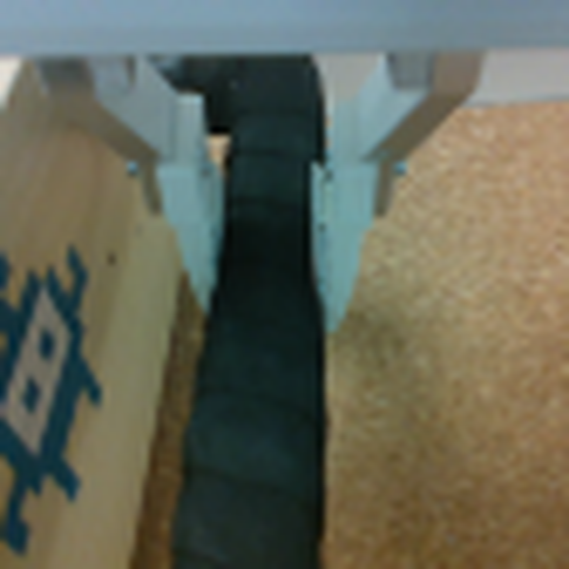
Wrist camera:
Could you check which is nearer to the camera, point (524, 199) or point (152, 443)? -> point (152, 443)
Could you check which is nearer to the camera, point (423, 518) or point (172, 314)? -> point (423, 518)
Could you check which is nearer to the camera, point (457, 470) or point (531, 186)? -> point (457, 470)
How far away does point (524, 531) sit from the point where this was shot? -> 28.4 cm
